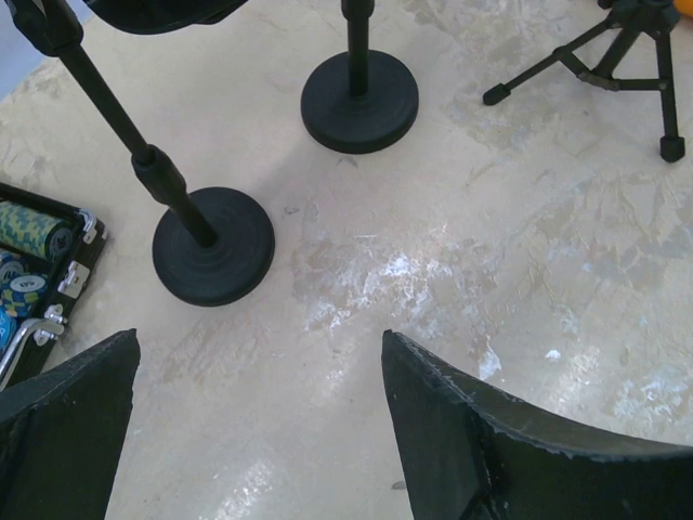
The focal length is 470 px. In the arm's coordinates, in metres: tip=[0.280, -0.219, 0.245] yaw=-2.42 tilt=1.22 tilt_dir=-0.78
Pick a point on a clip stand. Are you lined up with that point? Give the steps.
Clip stand: at (362, 86)
Where the gripper would land, going straight down: (323, 403)
Offset right in the picture ≈ 0.047 m
Offset up in the picture ≈ 0.268 m
Picture right, in the arm's axes = (cos(yaw), sin(yaw)) = (cos(-2.42), sin(-2.42)) = (-0.751, -0.661)
Picture up, in the arm's axes = (-sin(yaw), cos(yaw)) = (0.661, -0.751)
Move = offset right × picture right + offset up × picture up = 0.047 × (-0.751, -0.661) + 0.268 × (0.661, -0.751) = (0.142, -0.232) m
Goal = tip + move = (0.280, -0.219) + (0.142, -0.232) = (0.422, -0.451) m
Distance to move = √(0.142² + (-0.232)²) = 0.272 m
Lined up (within 0.02 m)? 0.272 ≥ 0.02, so no
